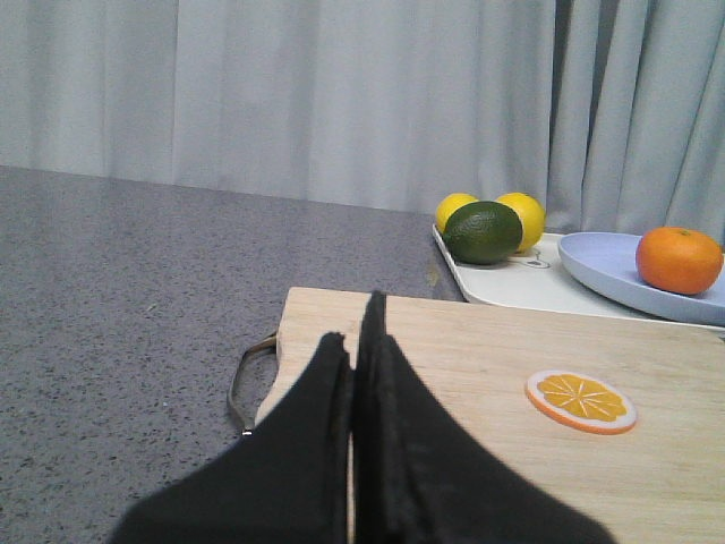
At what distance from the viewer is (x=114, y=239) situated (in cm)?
52.3

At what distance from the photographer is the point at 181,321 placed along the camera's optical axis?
1.237 feet

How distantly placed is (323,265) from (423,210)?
12.11 inches

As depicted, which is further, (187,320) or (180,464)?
(187,320)

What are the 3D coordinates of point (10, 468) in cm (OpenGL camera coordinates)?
(-14.5, -9.1, -23.0)

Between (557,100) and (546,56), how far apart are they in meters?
0.07

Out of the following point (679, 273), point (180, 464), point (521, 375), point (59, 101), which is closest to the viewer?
point (180, 464)

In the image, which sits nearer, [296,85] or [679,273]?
[679,273]

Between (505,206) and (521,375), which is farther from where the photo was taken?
(505,206)

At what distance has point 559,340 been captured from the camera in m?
0.39

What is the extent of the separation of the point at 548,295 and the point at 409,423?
45.7 cm

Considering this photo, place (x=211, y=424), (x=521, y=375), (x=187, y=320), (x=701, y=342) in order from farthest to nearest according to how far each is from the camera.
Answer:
(x=701, y=342) > (x=187, y=320) > (x=521, y=375) > (x=211, y=424)

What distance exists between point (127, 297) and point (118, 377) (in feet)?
0.37

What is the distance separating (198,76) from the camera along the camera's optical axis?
0.70 metres

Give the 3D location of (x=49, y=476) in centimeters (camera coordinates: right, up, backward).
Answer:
(-12.8, -9.4, -22.9)

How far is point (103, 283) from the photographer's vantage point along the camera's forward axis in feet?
1.39

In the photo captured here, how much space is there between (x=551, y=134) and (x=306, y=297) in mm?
505

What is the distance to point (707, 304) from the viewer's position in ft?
1.45

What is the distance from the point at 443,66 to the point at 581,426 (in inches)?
21.60

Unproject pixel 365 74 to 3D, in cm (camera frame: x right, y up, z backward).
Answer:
(0.2, 22.3, -72.1)

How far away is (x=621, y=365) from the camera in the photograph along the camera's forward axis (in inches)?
14.18

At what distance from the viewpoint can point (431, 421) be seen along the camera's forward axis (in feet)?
0.28

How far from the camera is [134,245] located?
0.52 metres
